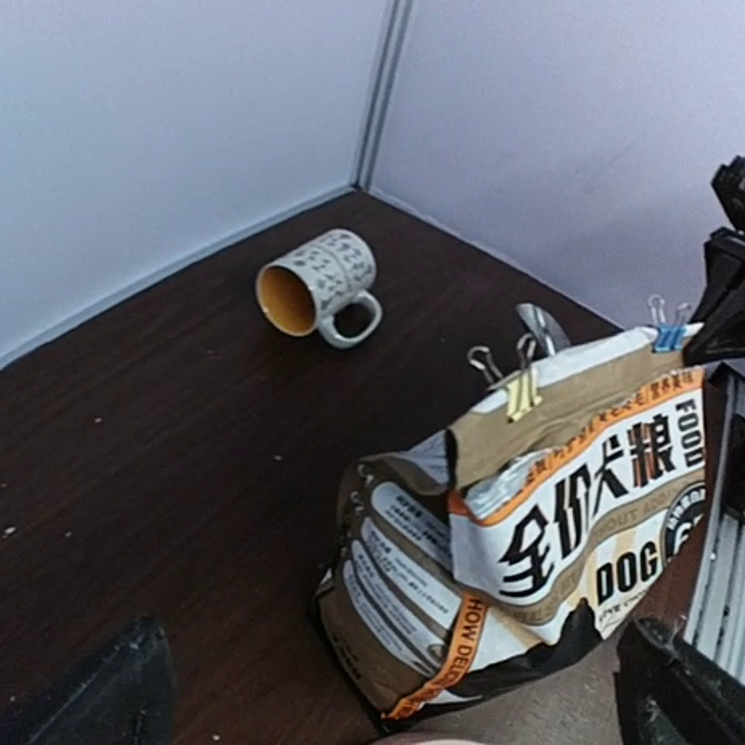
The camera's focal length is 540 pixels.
distance from fingertips to the bag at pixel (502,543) - 13.0cm
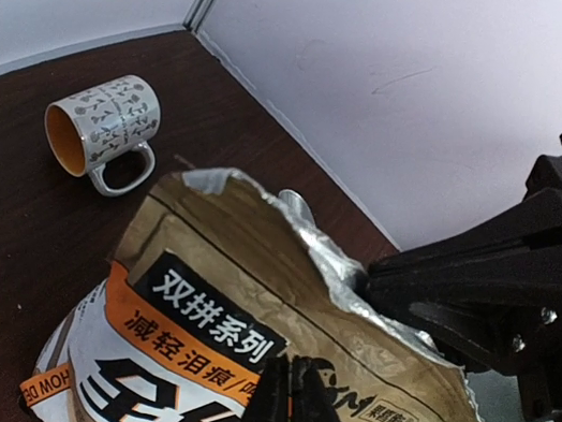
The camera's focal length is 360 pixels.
distance from fingertips to the mug - 33.9cm
